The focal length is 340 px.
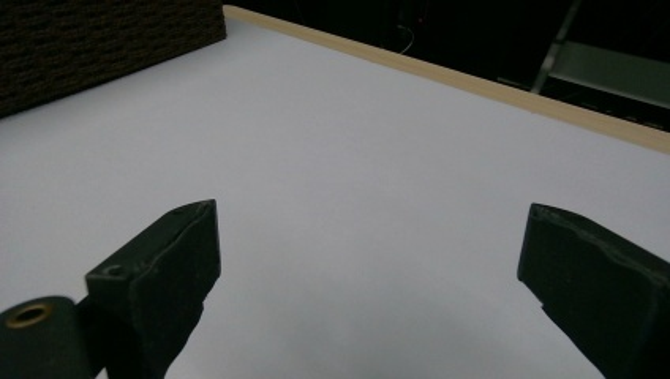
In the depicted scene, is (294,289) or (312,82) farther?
(312,82)

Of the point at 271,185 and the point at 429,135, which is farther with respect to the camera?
the point at 429,135

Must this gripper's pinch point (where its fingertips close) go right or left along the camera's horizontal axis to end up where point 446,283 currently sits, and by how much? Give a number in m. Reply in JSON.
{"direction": "right", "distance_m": 0.060}

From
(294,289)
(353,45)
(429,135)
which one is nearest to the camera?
(294,289)

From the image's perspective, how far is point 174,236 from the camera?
2.82 inches

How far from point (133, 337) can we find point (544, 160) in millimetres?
329

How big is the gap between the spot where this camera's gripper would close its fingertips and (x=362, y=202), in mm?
147

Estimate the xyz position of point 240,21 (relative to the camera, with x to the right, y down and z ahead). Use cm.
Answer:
(-14.9, -26.8, 54.4)

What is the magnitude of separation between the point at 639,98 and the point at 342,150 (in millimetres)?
1611

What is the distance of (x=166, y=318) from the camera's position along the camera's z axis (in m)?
0.068

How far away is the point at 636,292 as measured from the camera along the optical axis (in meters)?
0.063

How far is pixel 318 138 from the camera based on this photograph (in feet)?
1.044

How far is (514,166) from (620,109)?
1794mm

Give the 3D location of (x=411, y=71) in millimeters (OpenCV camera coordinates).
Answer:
(106, -161, 470)

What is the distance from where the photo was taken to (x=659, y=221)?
24.8 centimetres

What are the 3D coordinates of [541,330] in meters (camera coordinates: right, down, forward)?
(0.115, 0.079, 0.189)

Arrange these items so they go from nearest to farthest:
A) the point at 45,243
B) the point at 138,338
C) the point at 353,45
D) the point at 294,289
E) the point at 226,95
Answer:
the point at 138,338
the point at 294,289
the point at 45,243
the point at 226,95
the point at 353,45

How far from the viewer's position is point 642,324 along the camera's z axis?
0.062 meters

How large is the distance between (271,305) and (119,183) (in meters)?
0.167

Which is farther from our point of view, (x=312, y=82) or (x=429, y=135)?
(x=312, y=82)

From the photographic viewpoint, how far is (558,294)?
0.267ft

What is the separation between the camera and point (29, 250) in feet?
0.730

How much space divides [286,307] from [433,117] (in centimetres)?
24.1

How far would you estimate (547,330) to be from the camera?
189mm

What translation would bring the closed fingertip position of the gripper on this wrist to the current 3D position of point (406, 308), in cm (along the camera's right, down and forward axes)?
(3.3, 6.2, 8.5)

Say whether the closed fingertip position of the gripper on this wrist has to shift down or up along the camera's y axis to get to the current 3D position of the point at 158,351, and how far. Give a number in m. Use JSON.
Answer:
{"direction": "down", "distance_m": 0.024}

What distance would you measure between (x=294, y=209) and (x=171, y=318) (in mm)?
184
